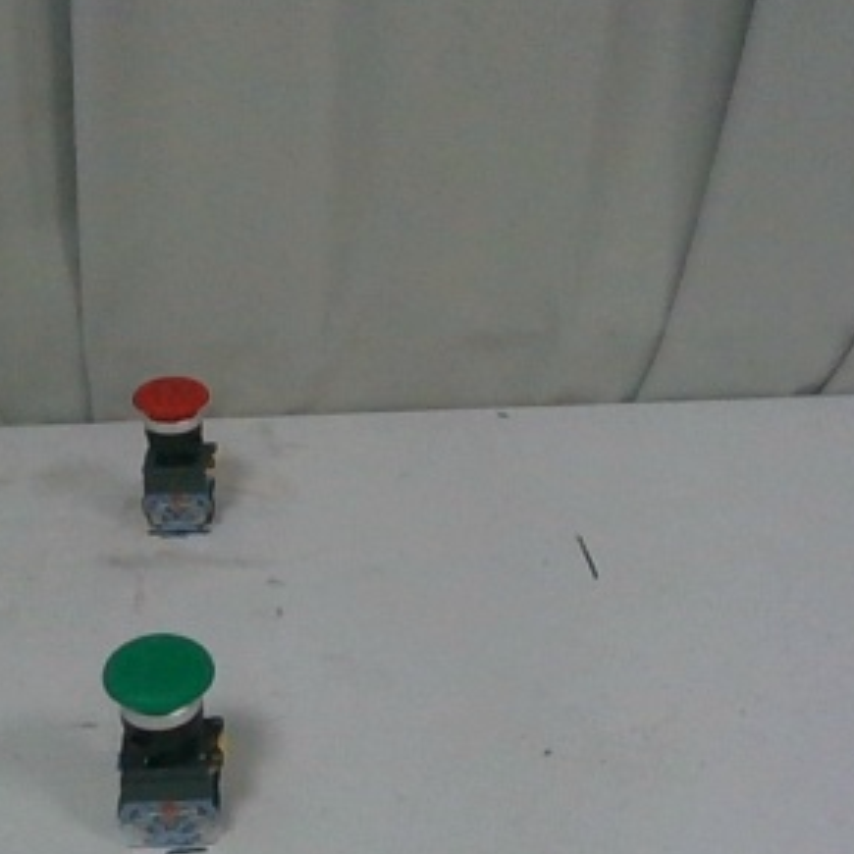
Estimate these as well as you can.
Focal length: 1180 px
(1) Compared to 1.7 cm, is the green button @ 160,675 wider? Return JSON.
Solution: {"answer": true}
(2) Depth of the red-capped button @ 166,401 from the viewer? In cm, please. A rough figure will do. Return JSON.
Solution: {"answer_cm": 58}
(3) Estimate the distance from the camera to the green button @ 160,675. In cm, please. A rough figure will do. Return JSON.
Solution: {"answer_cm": 39}
